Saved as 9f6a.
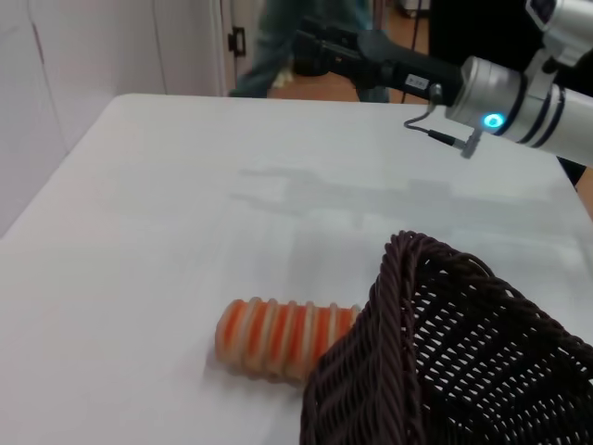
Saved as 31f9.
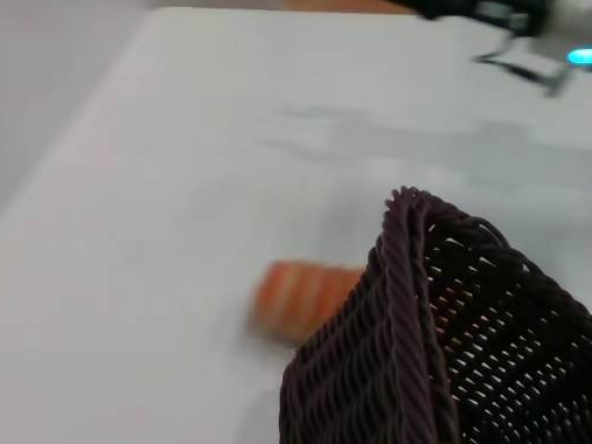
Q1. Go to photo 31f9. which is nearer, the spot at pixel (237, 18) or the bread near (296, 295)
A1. the bread near (296, 295)

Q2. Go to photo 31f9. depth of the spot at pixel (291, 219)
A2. 69.3 centimeters

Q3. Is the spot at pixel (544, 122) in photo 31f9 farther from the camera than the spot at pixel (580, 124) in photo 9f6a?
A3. yes

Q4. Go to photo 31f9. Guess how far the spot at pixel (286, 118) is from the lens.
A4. 82.4 centimeters

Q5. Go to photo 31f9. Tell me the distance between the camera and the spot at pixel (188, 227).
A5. 68.4 centimeters

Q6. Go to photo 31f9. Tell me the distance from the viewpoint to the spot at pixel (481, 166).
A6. 75.3 centimeters

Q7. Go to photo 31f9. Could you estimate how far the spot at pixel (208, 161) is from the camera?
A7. 76.3 centimeters

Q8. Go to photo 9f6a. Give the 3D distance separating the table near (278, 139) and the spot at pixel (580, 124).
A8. 44.3 centimeters

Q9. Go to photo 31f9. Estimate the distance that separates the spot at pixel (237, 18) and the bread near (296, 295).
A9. 58.3 centimeters

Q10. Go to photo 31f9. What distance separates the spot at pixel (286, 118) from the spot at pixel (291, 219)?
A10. 17.6 centimeters

